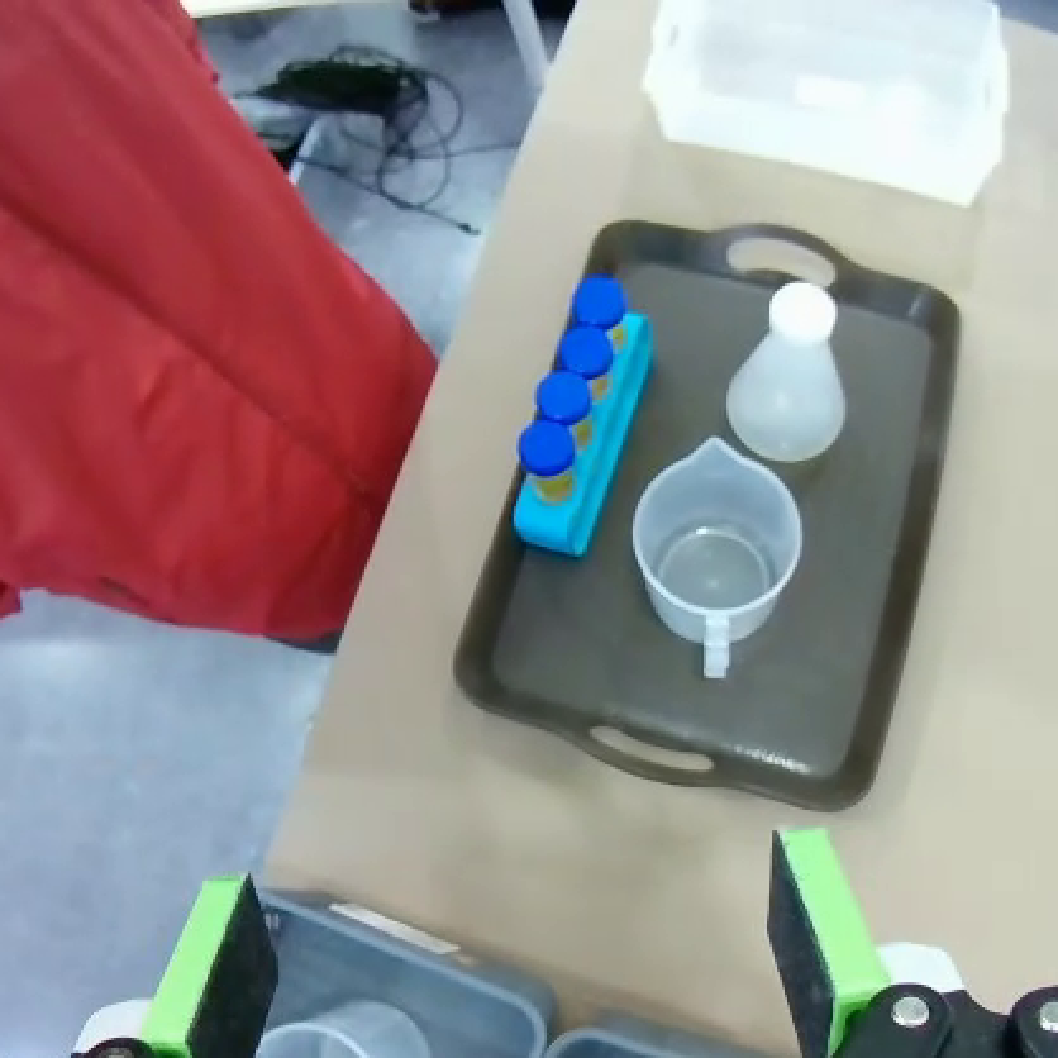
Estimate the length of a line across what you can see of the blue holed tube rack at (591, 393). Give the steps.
Real size ≈ 17.3 cm
Opposite edges: (536, 545), (623, 294)
Apparent size = √((623 - 536)² + (545 - 294)²) = 266 px
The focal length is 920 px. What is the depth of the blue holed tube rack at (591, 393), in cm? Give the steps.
Distance = focal length × real size / apparent size = 920 × 17.3 / 266 = 59.8 cm
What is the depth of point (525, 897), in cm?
60.0
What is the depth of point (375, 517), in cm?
81.7
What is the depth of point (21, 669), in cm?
188.8
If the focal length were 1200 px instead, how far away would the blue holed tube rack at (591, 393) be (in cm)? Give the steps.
Distance = focal length × real size / apparent size = 1200 × 17.3 / 266 = 78.0 cm
